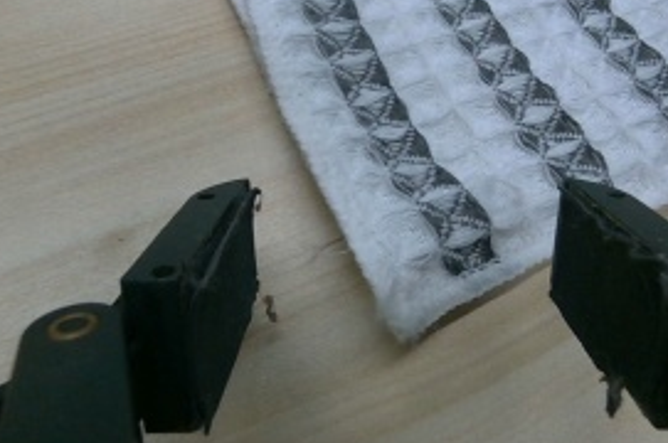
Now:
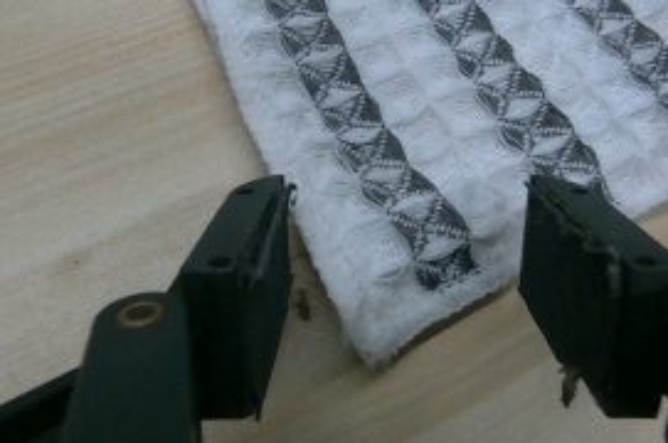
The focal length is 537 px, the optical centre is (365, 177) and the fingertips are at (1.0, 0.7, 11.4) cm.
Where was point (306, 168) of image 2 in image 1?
[341, 160]
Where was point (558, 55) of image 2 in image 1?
[569, 68]
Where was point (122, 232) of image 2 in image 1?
[164, 213]
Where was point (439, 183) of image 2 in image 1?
[462, 178]
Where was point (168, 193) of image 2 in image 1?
[209, 179]
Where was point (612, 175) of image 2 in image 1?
[618, 179]
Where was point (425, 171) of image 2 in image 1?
[449, 167]
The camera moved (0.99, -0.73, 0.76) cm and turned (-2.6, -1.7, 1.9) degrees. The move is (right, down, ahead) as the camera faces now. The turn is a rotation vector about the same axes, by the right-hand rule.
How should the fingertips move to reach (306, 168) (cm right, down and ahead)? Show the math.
Same point in image 1: (341, 160)
Lens distortion: small
With the camera's turn undone = (341, 160) rotated by (2.6, 1.7, -1.9) degrees = (356, 136)
Disparity in x = 356 - 306 = 50 px
Pixels from centre = 356 - 365 = -9 px
Depth = (focal length * move right - pixels from centre * move ahead) / disparity = (537 * 0.99 - (-9) * 0.76) / 50 = (531.63 - (-6.84)) / 50 = 538.47 / 50 = 10.8 cm
Right of the camera = (x - centre x) * depth / focal length = (306 - 365) * 10.8 / 537 = -1.2 cm
Down from the camera = (y - centre y) * depth / focal length = (168 - 177) * 10.8 / 537 = -0.2 cm
From the fingertips = (right, down, depth) - fingertips = (-1.2, -0.2, 10.8) - (1.0, 0.7, 11.4) = (-2.2, -0.9, -0.6) cm
Between the fingers? maybe
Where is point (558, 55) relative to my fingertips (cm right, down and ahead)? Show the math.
Same point in image 1: (569, 68)
Lens distortion: small
With the camera's turn undone = (569, 68) rotated by (2.6, 1.7, -1.9) degrees = (586, 34)
Disparity in x = 586 - 558 = 28 px
Pixels from centre = 586 - 365 = 221 px
Depth = (focal length * move right - pixels from centre * move ahead) / disparity = (537 * 0.99 - 221 * 0.76) / 28 = (531.63 - 167.96) / 28 = 363.67 / 28 = 13.0 cm
Right of the camera = (x - centre x) * depth / focal length = (558 - 365) * 13.0 / 537 = 4.7 cm
Down from the camera = (y - centre y) * depth / focal length = (55 - 177) * 13.0 / 537 = -3.0 cm
From the fingertips = (right, down, depth) - fingertips = (4.7, -3.0, 13.0) - (1.0, 0.7, 11.4) = (3.7, -3.7, 1.6) cm
Between the fingers? no
